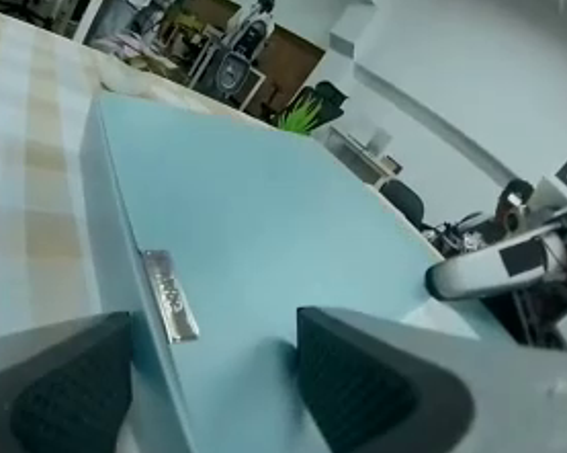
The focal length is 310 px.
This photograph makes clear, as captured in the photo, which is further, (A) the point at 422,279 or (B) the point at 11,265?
(A) the point at 422,279

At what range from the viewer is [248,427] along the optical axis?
80 mm

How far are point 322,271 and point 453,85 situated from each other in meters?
3.370

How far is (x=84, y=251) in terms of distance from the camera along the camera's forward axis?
0.151 m

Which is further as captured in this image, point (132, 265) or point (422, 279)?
point (422, 279)

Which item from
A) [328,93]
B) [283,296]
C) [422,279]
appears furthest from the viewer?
[328,93]

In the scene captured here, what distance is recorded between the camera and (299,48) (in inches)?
143.54

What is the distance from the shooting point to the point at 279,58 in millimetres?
3822

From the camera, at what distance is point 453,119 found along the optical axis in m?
2.785

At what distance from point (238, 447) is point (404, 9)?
3.915 metres

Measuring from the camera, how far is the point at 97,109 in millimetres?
127

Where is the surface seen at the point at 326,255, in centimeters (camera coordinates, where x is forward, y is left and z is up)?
(14.4, -1.9, -1.3)

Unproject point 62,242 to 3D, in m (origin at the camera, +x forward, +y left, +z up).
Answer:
(0.143, 0.118, -0.014)

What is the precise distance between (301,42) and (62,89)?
4.090 meters

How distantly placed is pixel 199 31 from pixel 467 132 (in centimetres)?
405.5

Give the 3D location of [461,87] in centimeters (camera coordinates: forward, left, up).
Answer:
(270.9, -177.5, 124.1)

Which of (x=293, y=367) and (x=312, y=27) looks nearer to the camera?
(x=293, y=367)

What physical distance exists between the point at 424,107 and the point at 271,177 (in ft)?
10.871

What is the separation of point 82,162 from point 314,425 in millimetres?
203

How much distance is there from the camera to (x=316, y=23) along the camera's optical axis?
3505mm

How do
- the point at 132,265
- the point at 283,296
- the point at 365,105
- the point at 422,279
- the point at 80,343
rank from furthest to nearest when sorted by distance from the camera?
the point at 365,105
the point at 422,279
the point at 283,296
the point at 132,265
the point at 80,343

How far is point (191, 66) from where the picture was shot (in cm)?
414.0

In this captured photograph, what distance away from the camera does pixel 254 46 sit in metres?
2.845
